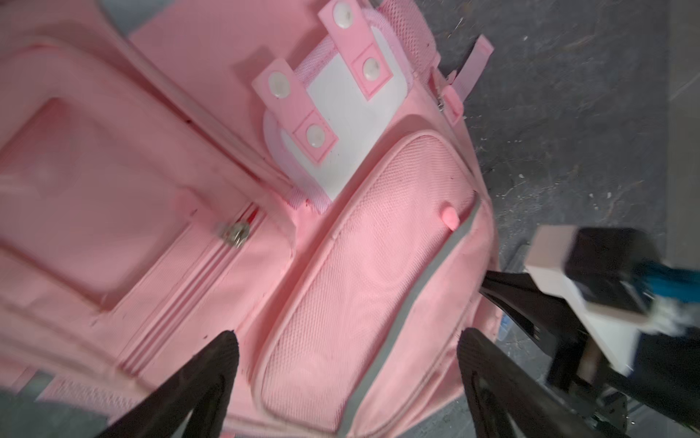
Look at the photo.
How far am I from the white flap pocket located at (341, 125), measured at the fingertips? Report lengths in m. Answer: about 0.121 m
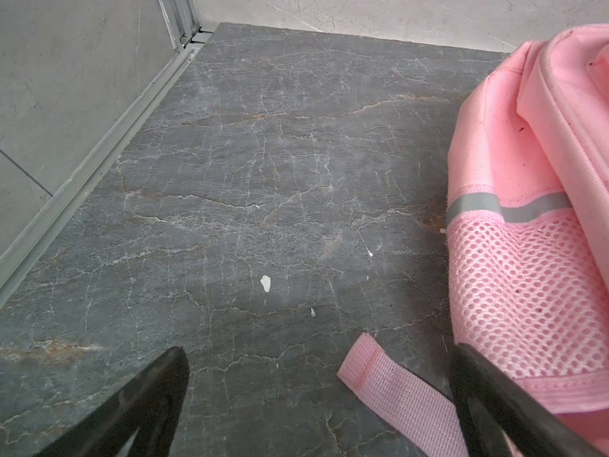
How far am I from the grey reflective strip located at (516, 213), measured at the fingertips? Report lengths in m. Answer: about 0.119 m
